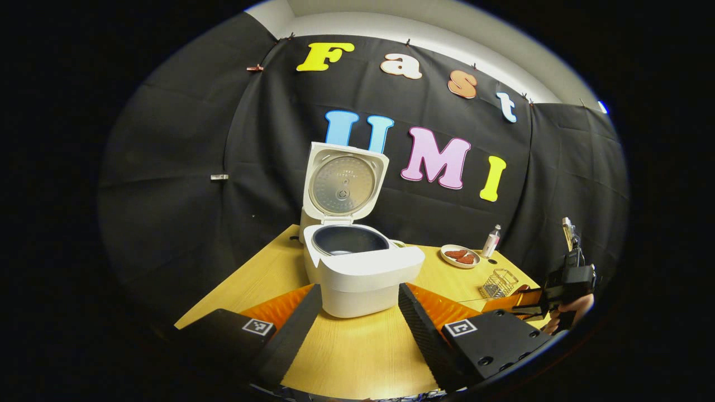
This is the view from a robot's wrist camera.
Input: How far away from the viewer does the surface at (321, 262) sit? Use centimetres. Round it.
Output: 30
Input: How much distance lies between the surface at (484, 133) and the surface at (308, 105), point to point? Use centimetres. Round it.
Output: 93
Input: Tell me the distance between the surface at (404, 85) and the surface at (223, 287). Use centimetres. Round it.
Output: 115
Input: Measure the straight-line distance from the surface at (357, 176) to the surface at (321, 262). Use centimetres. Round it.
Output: 31
